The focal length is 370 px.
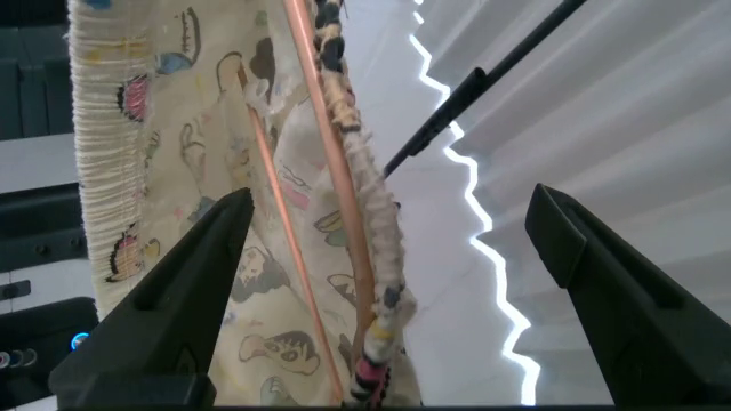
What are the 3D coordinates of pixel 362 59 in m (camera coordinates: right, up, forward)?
(-0.004, 0.560, 1.436)

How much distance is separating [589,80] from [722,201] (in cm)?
41.1

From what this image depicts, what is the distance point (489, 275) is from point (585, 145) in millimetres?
533

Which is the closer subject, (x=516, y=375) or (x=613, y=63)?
(x=613, y=63)

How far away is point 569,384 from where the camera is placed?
3.666 feet

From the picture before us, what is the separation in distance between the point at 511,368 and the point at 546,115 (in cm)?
82.3

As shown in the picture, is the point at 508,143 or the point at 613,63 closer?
the point at 613,63

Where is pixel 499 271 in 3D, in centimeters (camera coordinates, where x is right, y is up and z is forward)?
(47.7, -23.6, 128.9)

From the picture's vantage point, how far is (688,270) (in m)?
0.81

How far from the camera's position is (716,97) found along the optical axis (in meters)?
0.73

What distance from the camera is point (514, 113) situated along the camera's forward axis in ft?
3.91

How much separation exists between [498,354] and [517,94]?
0.85 meters

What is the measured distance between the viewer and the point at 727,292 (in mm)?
755

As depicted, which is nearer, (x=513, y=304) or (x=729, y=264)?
(x=729, y=264)

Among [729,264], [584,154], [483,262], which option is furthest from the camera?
[483,262]

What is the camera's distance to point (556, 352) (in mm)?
1144

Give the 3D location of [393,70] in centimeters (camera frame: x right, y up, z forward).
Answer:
(11.8, 52.9, 146.1)

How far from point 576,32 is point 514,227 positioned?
0.59 metres

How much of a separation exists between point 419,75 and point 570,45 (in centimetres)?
60.9

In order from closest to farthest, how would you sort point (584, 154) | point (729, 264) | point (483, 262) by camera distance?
point (729, 264), point (584, 154), point (483, 262)

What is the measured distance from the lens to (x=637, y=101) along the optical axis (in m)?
0.86

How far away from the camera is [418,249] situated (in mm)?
1266

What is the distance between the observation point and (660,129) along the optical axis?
82.8 cm
